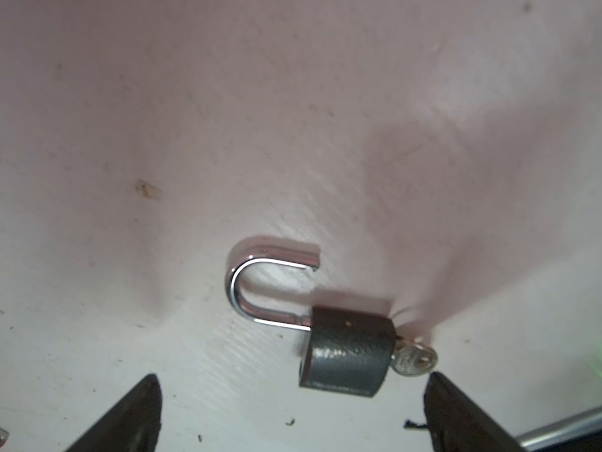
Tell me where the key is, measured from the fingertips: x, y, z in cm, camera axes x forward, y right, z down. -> (1.4, 4.8, -0.2)
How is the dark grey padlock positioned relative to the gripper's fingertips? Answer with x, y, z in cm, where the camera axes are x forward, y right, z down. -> (0.5, 2.2, -1.0)
